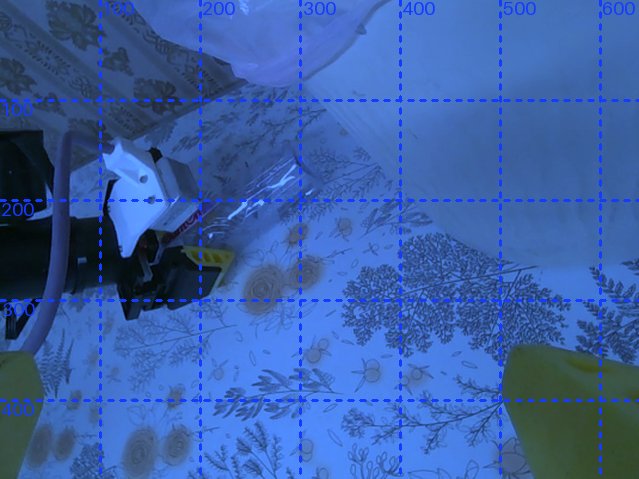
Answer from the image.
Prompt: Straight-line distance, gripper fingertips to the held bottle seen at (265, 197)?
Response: approximately 36 cm

